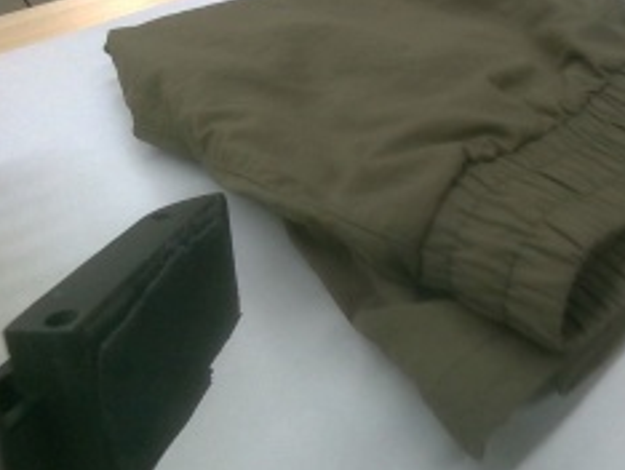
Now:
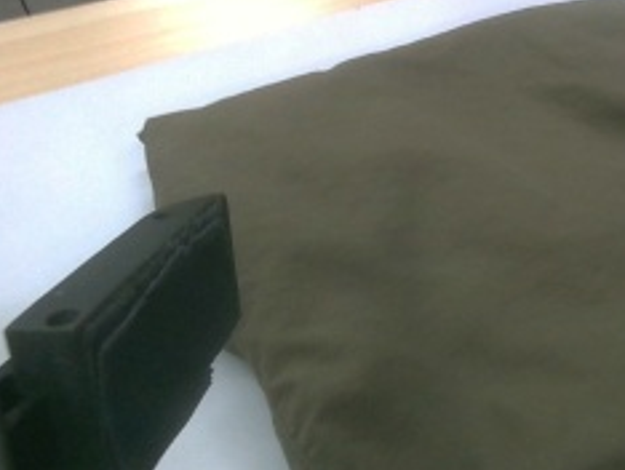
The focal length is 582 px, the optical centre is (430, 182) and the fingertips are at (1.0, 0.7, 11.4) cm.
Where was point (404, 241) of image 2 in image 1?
[299, 72]
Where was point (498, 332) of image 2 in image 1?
[362, 112]
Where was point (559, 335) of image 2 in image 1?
[403, 107]
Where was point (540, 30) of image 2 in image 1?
out of view
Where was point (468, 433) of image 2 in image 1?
[335, 153]
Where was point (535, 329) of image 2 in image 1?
[387, 108]
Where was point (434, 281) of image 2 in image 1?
[319, 93]
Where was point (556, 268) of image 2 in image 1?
[406, 77]
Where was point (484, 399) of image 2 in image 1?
[349, 140]
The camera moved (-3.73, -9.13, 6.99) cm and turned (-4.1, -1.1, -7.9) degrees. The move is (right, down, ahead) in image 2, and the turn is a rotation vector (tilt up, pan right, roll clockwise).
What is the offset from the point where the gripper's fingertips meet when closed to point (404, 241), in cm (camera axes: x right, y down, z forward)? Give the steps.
Match in image 1: (299, 72)
Lens distortion: small
Without the rotation = (299, 72) rotated by (4.1, 1.1, 7.9) degrees = (328, 12)
Shift in y = 12 - 241 = -229 px
Pixels from centre = 12 - 182 = -170 px
Depth = (focal length × move down - pixels from centre × move ahead) / shift = (582 × (-9.13) - (-170) × 6.99) / (-229) = (-5313.66 - (-1188.3)) / (-229) = -4125.36 / (-229) = 18.0 cm
Right of the camera = (x - centre x) × depth / focal length = (404 - 430) × 18.0 / 582 = -0.8 cm
Down from the camera = (y - centre y) × depth / focal length = (241 - 182) × 18.0 / 582 = 1.8 cm
Offset = (right, down, depth) - fingertips = (-0.8, 1.8, 18.0) - (1.0, 0.7, 11.4) = (-1.8, 1.1, 6.6) cm
If I closed now, would that point be between the fingertips? no
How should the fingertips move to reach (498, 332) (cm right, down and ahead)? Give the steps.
Match in image 1: (362, 112)
Lens distortion: small
Without the rotation = (362, 112) rotated by (4.1, 1.1, 7.9) degrees = (386, 62)
Shift in y = 62 - 332 = -270 px
Pixels from centre = 62 - 182 = -120 px
Depth = (focal length × move down - pixels from centre × move ahead) / shift = (582 × (-9.13) - (-120) × 6.99) / (-270) = (-5313.66 - (-838.8)) / (-270) = -4474.86 / (-270) = 16.6 cm
Right of the camera = (x - centre x) × depth / focal length = (498 - 430) × 16.6 / 582 = 1.9 cm
Down from the camera = (y - centre y) × depth / focal length = (332 - 182) × 16.6 / 582 = 4.3 cm
Offset = (right, down, depth) - fingertips = (1.9, 4.3, 16.6) - (1.0, 0.7, 11.4) = (0.9, 3.6, 5.2) cm
If I closed now, would that point be between the fingertips? no
